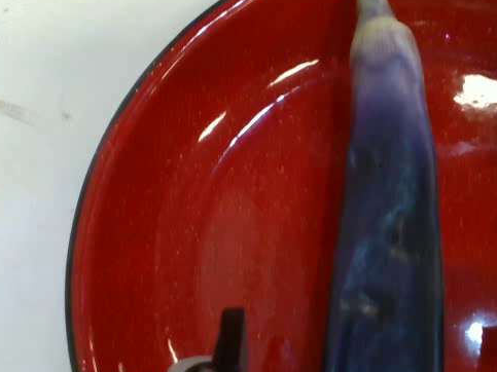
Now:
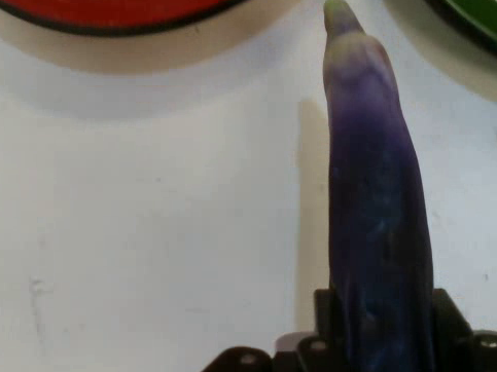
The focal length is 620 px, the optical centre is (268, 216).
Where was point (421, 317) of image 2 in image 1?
moved
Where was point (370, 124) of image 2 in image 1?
moved
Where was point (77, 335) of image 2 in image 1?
out of view
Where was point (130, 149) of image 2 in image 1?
out of view
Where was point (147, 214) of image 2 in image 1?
out of view
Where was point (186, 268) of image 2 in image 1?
out of view
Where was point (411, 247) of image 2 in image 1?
moved
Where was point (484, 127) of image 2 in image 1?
out of view
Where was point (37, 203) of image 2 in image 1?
out of view
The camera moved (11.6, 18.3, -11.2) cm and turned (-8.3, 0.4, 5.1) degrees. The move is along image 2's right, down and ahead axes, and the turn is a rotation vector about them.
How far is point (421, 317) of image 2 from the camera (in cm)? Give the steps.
In image 1: it moved, so can't triangulate
Depth by eye ≈ 15.4 cm
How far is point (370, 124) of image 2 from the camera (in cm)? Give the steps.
In image 1: it moved, so can't triangulate
Depth by eye ≈ 17.1 cm
